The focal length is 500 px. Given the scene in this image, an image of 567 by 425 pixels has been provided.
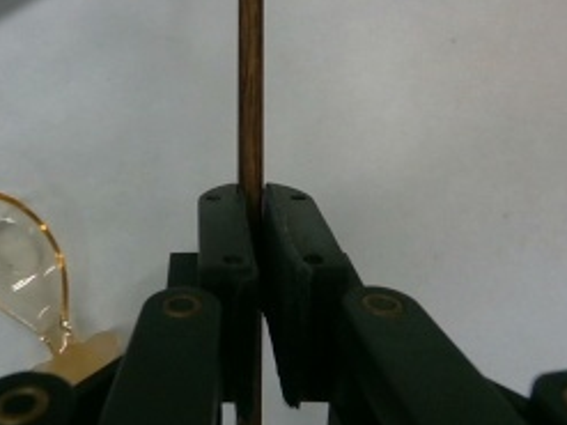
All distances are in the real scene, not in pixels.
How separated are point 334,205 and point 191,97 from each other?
53 millimetres

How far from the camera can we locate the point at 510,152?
16.3 cm

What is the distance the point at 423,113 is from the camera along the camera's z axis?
0.156 metres

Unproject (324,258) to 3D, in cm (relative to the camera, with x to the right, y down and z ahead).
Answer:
(0.6, 0.7, 7.6)

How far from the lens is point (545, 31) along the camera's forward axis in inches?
6.43

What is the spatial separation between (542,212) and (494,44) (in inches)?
2.12

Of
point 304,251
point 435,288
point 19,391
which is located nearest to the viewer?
point 19,391

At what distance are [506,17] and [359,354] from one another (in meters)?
0.135

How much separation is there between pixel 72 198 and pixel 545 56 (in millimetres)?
150

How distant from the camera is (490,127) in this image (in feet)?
0.530

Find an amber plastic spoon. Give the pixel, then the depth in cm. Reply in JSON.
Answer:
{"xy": [5, 260], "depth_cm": 13.2}

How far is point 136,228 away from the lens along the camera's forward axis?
14.0 cm

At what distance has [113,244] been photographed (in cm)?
13.8

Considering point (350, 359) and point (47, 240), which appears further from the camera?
point (47, 240)

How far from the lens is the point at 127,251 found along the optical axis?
0.457 feet

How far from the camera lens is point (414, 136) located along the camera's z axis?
156 millimetres

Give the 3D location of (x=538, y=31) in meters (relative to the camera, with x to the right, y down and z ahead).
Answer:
(0.077, -0.056, 0.163)

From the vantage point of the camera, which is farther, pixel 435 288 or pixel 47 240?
pixel 435 288
